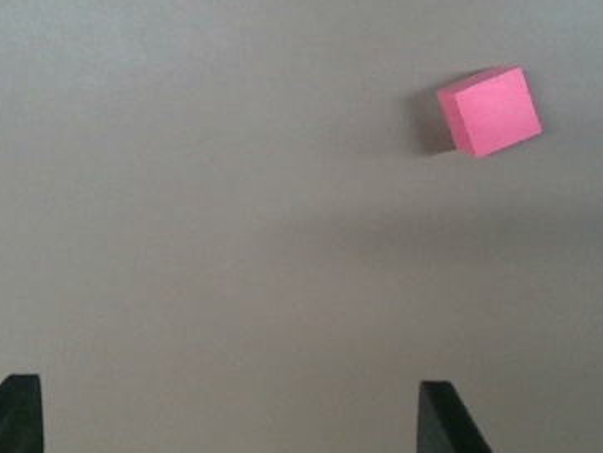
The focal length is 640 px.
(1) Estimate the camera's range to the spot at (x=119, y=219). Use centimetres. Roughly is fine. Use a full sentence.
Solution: Along the camera's viewing axis, the spot at (x=119, y=219) is 61 centimetres out.
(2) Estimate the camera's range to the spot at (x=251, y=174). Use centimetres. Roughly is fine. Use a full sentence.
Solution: Along the camera's viewing axis, the spot at (x=251, y=174) is 60 centimetres out.
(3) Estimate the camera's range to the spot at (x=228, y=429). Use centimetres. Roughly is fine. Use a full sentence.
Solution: Along the camera's viewing axis, the spot at (x=228, y=429) is 67 centimetres out.
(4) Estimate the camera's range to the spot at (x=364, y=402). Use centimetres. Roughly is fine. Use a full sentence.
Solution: Along the camera's viewing axis, the spot at (x=364, y=402) is 67 centimetres out.
